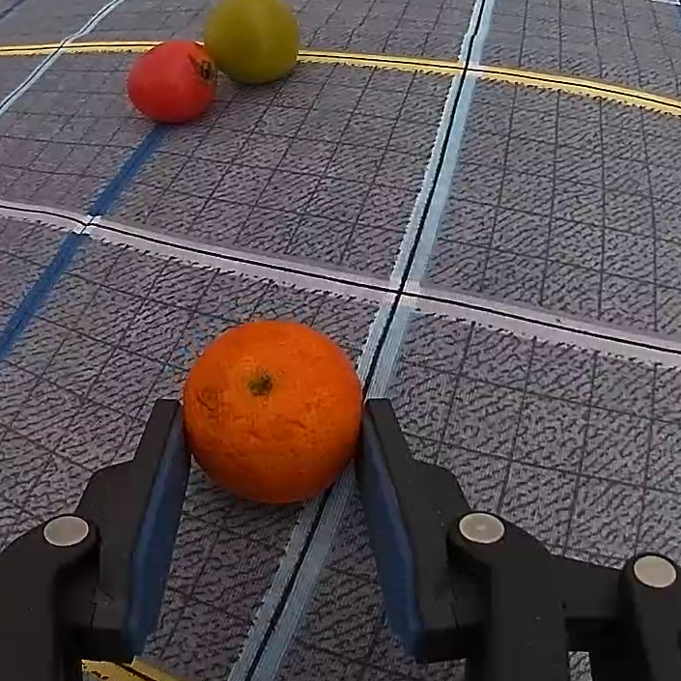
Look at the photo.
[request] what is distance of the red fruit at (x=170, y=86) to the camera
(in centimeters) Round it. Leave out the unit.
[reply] 20
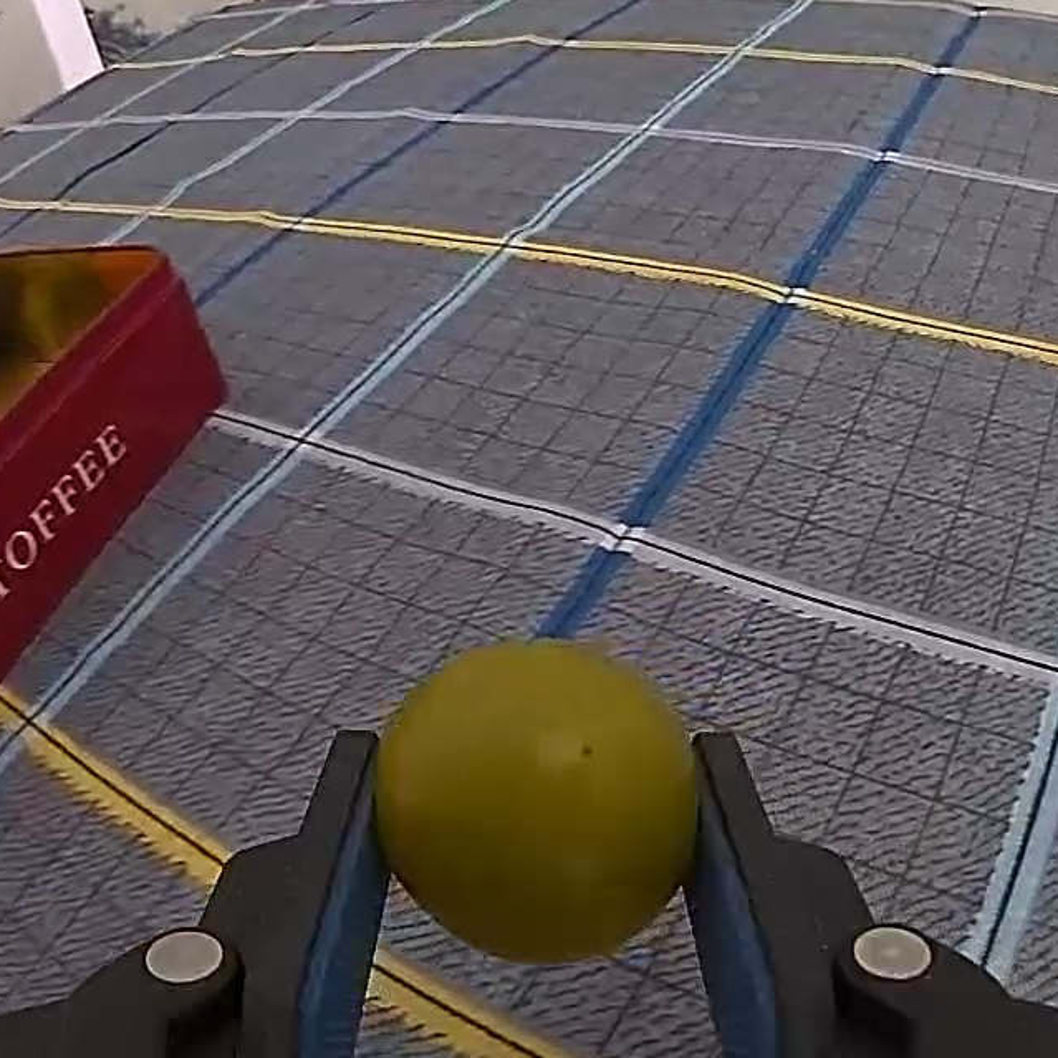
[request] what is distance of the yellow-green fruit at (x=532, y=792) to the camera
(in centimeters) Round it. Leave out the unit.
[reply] 10
